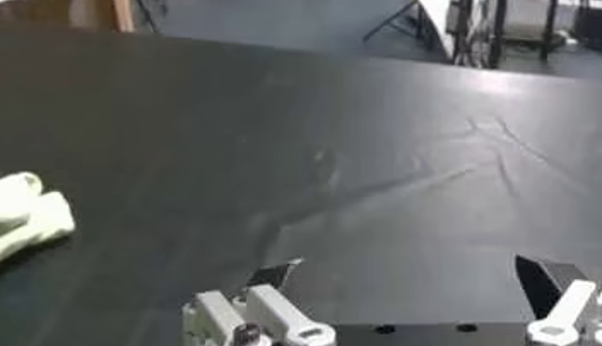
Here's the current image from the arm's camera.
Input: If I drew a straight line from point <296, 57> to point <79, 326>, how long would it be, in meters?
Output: 0.386 m
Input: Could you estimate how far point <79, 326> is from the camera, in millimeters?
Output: 276 mm
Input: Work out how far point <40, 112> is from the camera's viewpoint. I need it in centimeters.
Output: 47.3 cm
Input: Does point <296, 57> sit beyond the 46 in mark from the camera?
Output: no
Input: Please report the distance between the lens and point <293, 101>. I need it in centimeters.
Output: 49.4 cm
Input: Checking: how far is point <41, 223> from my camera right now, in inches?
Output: 12.8 in
